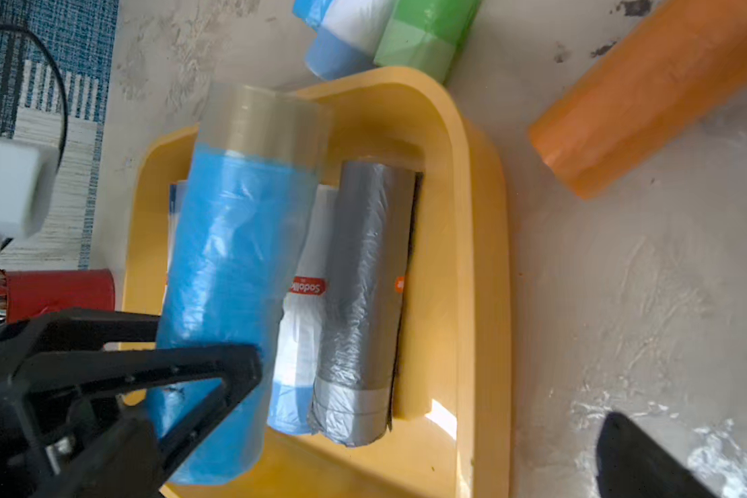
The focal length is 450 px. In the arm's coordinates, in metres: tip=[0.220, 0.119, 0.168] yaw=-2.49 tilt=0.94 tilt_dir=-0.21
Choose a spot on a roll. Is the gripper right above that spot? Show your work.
Roll: at (233, 256)
Where the gripper would land: (604, 354)
Gap right in the picture ≈ -0.097 m
Gap up in the picture ≈ 0.039 m
Picture right, in the arm's axes = (cos(yaw), sin(yaw)) = (cos(-2.49), sin(-2.49)) = (-0.795, -0.606)
Picture up, in the arm's axes = (-sin(yaw), cos(yaw)) = (0.606, -0.795)
Move = gap right · picture right + gap up · picture up = -0.097 · (-0.795, -0.606) + 0.039 · (0.606, -0.795) = (0.101, 0.028) m
Target = tip + move = (0.220, 0.119) + (0.101, 0.028) = (0.321, 0.147) m
Distance to move = √(0.101² + 0.028²) = 0.105 m
Lined up (within 0.02 m)? 0.105 ≥ 0.02, so no
